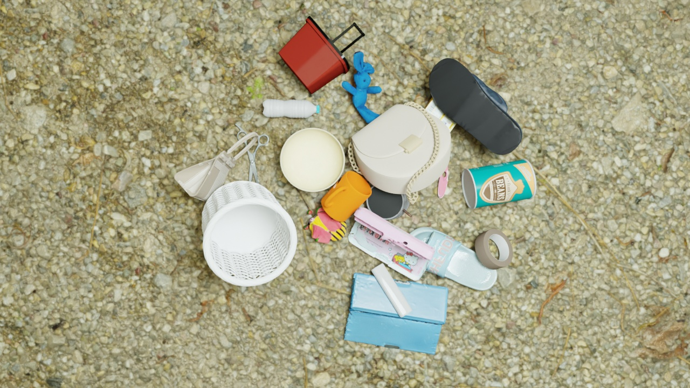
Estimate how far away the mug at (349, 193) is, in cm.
114.6
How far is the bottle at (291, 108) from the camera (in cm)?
120.4
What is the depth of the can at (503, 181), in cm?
118.3
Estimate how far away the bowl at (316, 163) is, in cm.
118.3
